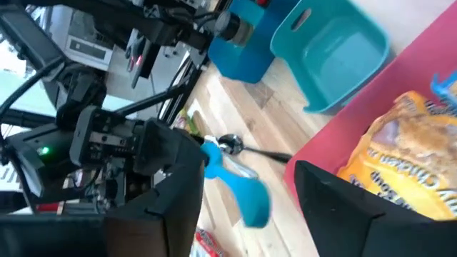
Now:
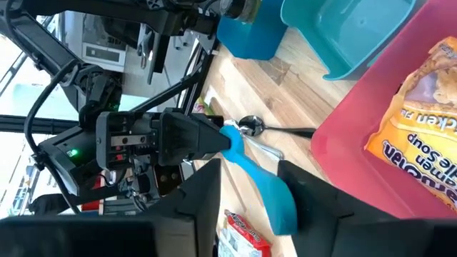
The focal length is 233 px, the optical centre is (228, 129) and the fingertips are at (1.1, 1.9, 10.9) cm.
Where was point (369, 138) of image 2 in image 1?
[338, 170]
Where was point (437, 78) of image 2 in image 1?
[399, 125]
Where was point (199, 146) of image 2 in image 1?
[177, 158]
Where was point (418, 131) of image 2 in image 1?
[380, 170]
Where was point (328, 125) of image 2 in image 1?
[305, 153]
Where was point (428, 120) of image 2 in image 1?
[389, 161]
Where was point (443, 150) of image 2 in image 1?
[399, 190]
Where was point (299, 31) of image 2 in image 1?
[286, 62]
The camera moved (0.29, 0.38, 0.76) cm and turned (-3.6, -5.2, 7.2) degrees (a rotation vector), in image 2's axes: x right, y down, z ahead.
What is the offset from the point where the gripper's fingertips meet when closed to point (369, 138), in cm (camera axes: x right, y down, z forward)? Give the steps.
Same point in image 1: (338, 170)
Lens distortion: small
Without the rotation = (338, 170) rotated by (3.6, 5.2, -7.2) degrees = (368, 141)
Shift in y = 141 - 138 = 3 px, too small to triangulate
Depth by eye ~ 23.9 cm
Right of the camera = (x - centre x) * depth / focal length = (369 - 228) * 23.9 / 233 = 14.5 cm
Down from the camera = (y - centre y) * depth / focal length = (138 - 129) * 23.9 / 233 = 0.9 cm
From the fingertips = (right, down, depth) - fingertips = (14.5, 0.9, 23.9) - (1.1, 1.9, 10.9) = (13.4, -1.0, 13.0) cm
Between the fingers? no
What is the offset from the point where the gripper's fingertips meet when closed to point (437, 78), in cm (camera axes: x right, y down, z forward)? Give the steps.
Same point in image 1: (399, 125)
Lens distortion: small
Without the rotation = (399, 125) rotated by (3.6, 5.2, -7.2) degrees = (432, 85)
Shift in y = 85 - 78 = 7 px, too small to triangulate
Depth by eye ~ 17.3 cm
Right of the camera ~ 15.7 cm
Down from the camera ~ -3.9 cm
From the fingertips = (right, down, depth) - fingertips = (15.7, -3.9, 17.3) - (1.1, 1.9, 10.9) = (14.6, -5.8, 6.4) cm
Between the fingers? no
